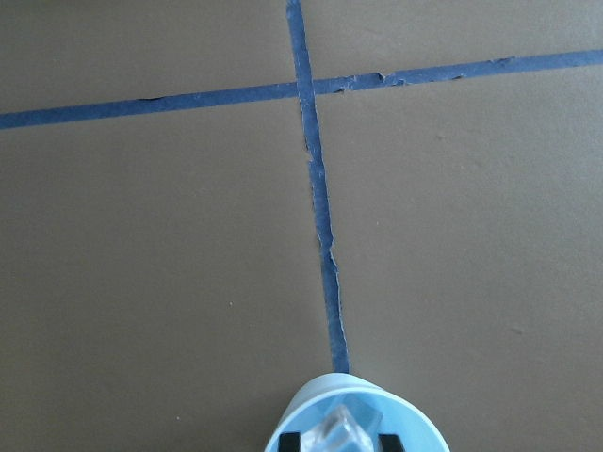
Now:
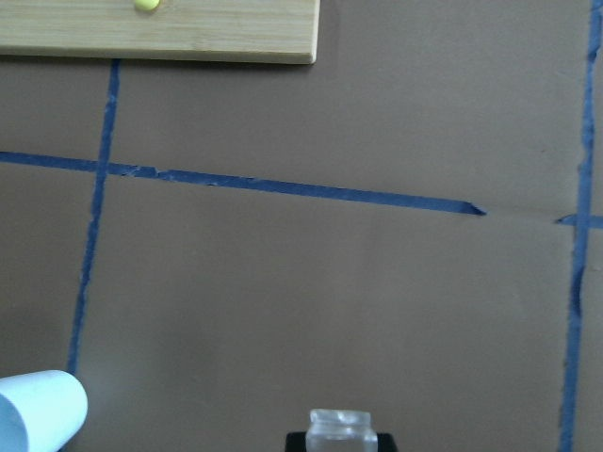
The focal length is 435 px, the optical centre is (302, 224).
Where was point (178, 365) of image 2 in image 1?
[490, 318]
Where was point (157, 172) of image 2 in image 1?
[383, 78]
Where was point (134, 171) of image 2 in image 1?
[351, 84]
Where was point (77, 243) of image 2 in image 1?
[301, 194]
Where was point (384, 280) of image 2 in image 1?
out of view
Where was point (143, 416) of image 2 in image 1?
[466, 401]
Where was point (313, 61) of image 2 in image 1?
out of view
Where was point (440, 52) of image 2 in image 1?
out of view
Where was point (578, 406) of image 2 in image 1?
out of view
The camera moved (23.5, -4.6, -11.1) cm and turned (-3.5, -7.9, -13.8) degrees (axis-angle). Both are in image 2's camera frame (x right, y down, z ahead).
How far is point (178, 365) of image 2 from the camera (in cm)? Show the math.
Match in image 1: (490, 318)
Lens distortion: small
Without the rotation = (490, 318) rotated by (3.5, 7.9, 13.8) degrees = (535, 348)
Shift in x = 535 - 178 = 357 px
Pixels from centre = 535 - 302 = 233 px
Depth = (focal length · move right - pixels from centre · move ahead) / shift = (435 · 23.5 - 233 · (-11.1)) / 357 = (10222.5 - (-2586.3)) / 357 = 12808.8 / 357 = 35.9 cm
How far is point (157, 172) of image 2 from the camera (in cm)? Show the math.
Match in image 1: (383, 78)
Lens distortion: small
Without the rotation = (383, 78) rotated by (3.5, 7.9, 13.8) degrees = (488, 74)
Shift in x = 488 - 157 = 331 px
Pixels from centre = 488 - 302 = 186 px
Depth = (focal length · move right - pixels from centre · move ahead) / shift = (435 · 23.5 - 186 · (-11.1)) / 331 = (10222.5 - (-2064.6)) / 331 = 12287.1 / 331 = 37.1 cm
